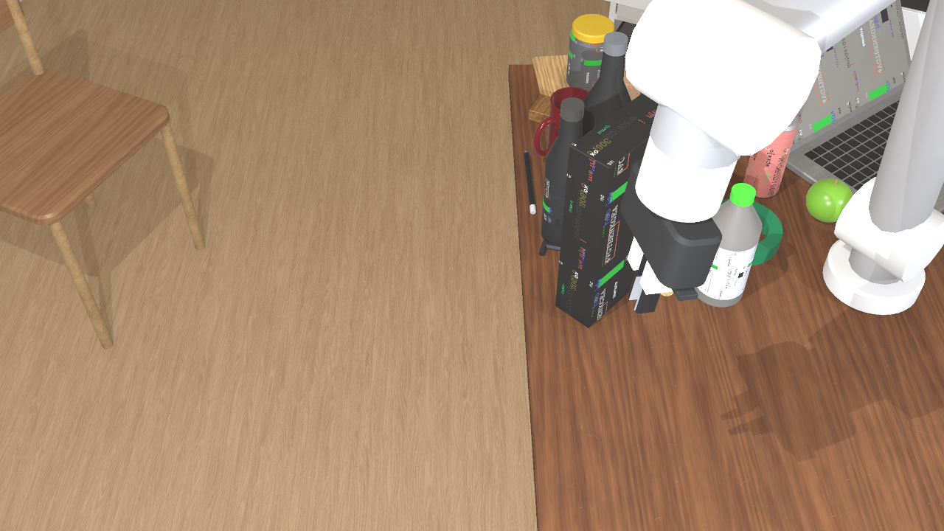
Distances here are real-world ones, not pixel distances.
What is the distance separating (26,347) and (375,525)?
1.03 meters

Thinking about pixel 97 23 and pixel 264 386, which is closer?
pixel 264 386

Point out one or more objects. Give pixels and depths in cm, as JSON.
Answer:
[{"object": "jar", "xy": [586, 49], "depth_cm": 157.9}, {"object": "pen", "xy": [529, 183], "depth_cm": 148.0}]

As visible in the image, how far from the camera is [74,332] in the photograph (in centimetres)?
246.1

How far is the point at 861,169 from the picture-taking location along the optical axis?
149.5 centimetres

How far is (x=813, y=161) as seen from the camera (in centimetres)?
150.8

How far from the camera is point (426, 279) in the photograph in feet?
8.48

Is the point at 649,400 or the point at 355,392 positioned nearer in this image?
the point at 649,400

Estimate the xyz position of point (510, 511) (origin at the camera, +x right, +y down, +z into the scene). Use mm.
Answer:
(84, 533, 2113)

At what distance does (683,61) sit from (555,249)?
2.297 feet

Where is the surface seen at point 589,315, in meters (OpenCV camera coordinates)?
(0.154, 0.065, 1.275)

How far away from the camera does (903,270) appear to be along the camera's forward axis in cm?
123.3

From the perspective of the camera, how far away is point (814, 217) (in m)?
1.42

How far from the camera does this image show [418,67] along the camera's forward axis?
3.24 metres

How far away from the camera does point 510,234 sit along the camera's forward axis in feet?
8.86

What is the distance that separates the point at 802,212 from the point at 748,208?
0.27m

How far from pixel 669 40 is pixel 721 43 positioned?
0.04 meters

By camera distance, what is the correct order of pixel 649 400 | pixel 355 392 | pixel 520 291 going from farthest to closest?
pixel 520 291
pixel 355 392
pixel 649 400
